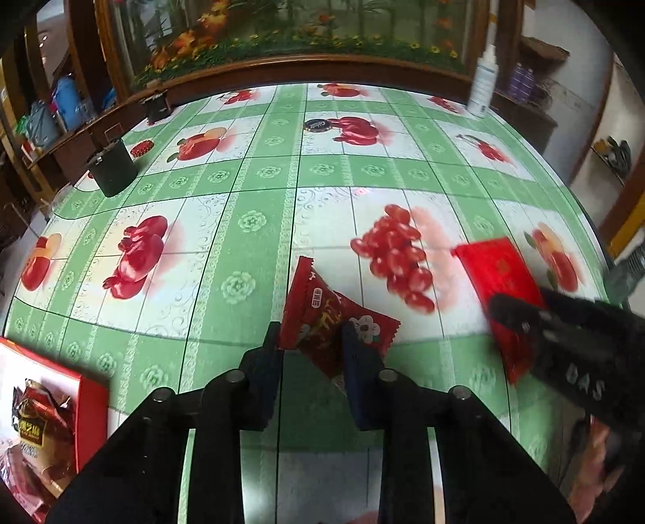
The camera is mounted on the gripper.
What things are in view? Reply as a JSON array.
["tablecloth", "red snack packet with a flower", "bright red packet", "black gripper fingers", "white bottle", "black cup-like container", "red-edged box with packets inside"]
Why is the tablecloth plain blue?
It isn't plain blue; it has green and white checks with red fruit printed on it.
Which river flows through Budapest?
The Danube
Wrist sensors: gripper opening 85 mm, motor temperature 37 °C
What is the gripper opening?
The gripper opening is 85 mm.
Determine whether the spot at (209,379) or the spot at (419,86) is closer to the camera. Reply in plain English.
Closer: the spot at (209,379)
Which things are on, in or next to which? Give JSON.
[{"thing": "flowered snack packet", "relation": "on", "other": "tablecloth"}, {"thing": "wrapped packets", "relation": "in", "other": "red-edged box"}, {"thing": "bright red packet", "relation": "next to", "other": "black gripper on the right"}]
